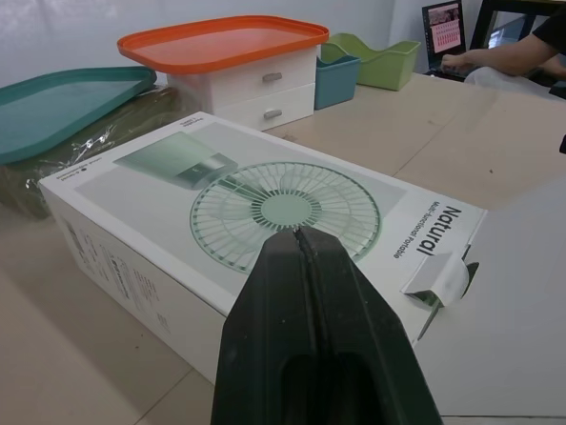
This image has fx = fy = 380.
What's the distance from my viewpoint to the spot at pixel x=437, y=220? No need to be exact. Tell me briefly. In this image, the depth of the spot at pixel x=437, y=220 is roughly 8 inches.
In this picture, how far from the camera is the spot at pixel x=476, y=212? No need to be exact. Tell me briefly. The spot at pixel x=476, y=212 lies at roughly 9 inches from the camera.
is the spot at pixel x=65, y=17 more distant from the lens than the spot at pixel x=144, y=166 yes
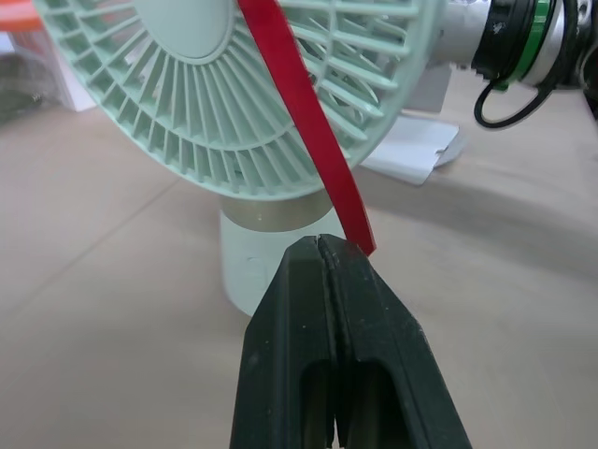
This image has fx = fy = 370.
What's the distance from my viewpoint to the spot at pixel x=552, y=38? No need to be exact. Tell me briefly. In this image, the depth of the spot at pixel x=552, y=38 is roughly 10 inches.
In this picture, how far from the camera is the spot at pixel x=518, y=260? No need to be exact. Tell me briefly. The spot at pixel x=518, y=260 lies at roughly 11 inches from the camera.
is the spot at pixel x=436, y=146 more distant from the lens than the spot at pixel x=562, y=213 yes
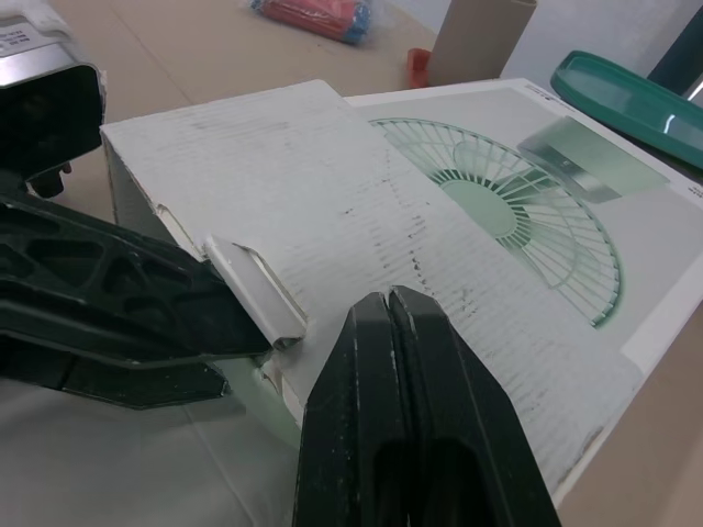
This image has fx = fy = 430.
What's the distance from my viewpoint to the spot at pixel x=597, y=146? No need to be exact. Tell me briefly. In this image, the depth of the spot at pixel x=597, y=146 is roughly 8 inches.
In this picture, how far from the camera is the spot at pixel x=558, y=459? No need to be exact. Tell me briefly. The spot at pixel x=558, y=459 lies at roughly 4 inches from the camera.
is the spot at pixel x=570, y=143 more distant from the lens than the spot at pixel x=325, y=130 yes
